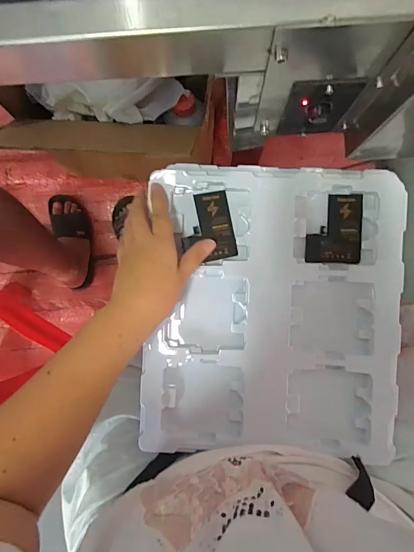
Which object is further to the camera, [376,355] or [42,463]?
[376,355]

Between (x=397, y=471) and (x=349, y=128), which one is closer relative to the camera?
(x=349, y=128)

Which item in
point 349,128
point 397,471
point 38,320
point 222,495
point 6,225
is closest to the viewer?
point 222,495

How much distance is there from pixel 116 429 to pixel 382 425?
0.315m

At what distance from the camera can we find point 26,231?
0.668m

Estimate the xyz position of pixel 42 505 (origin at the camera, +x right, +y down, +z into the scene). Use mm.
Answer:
(-123, 172, 267)

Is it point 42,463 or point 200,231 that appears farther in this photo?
point 200,231

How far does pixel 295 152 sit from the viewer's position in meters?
0.922

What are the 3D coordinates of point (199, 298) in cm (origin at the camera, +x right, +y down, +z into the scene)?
(-0.9, 2.6, 40.3)

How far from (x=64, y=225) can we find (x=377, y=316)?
816 millimetres

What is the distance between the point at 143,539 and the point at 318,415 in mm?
256

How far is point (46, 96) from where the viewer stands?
2.147ft

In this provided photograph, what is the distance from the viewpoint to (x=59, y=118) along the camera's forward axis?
675mm

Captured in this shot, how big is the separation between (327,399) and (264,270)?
0.533 feet

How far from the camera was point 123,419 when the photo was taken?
1.492ft

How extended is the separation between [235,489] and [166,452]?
165 mm

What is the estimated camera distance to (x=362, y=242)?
395 millimetres

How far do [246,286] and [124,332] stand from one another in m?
0.150

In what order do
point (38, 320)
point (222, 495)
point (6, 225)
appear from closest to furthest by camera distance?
1. point (222, 495)
2. point (6, 225)
3. point (38, 320)

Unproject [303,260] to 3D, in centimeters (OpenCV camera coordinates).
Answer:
(10.8, -1.8, 39.4)

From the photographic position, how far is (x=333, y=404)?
0.400 m

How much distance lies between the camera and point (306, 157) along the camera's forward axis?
36.50 inches

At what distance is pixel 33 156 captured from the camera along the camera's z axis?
879 millimetres
